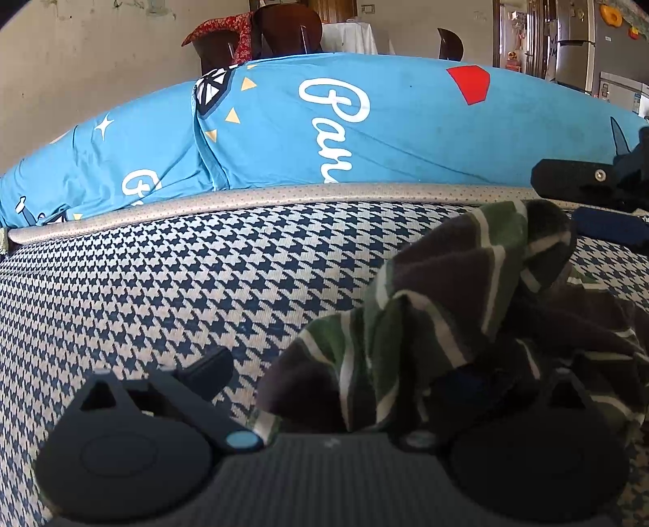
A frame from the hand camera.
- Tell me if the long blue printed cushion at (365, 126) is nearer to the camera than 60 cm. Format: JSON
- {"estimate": true}
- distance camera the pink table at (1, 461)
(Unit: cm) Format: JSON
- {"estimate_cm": null}
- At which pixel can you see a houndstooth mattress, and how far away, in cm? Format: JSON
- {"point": [183, 292], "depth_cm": 25.6}
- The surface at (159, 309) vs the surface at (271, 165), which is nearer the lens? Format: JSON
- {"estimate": "surface at (159, 309)"}
